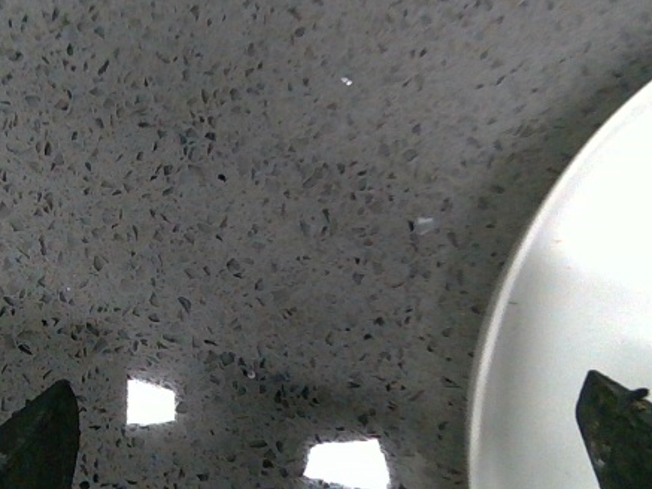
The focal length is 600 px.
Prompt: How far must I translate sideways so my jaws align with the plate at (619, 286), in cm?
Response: Right by 6.8 cm.

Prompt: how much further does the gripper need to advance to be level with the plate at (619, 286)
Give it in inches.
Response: 1.3 in.

